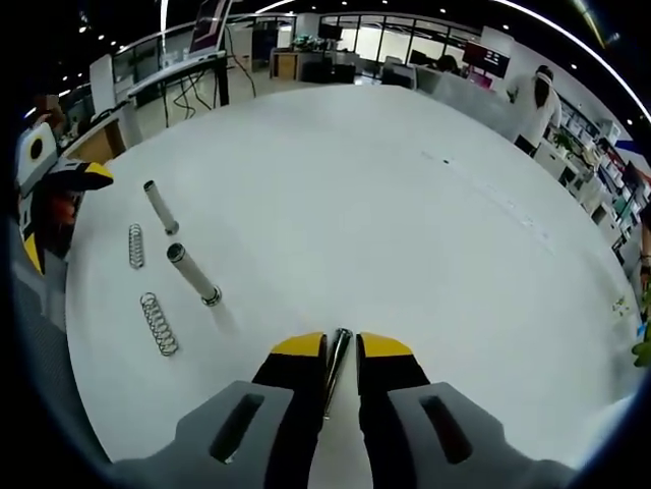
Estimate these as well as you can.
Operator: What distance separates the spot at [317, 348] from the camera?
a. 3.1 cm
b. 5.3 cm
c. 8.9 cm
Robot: c. 8.9 cm
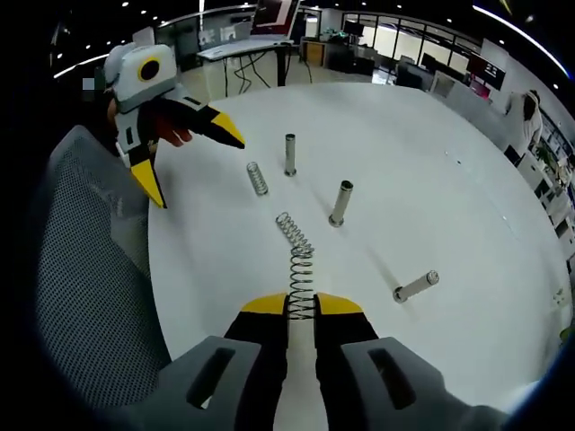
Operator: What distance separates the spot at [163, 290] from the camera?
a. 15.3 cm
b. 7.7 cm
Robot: a. 15.3 cm
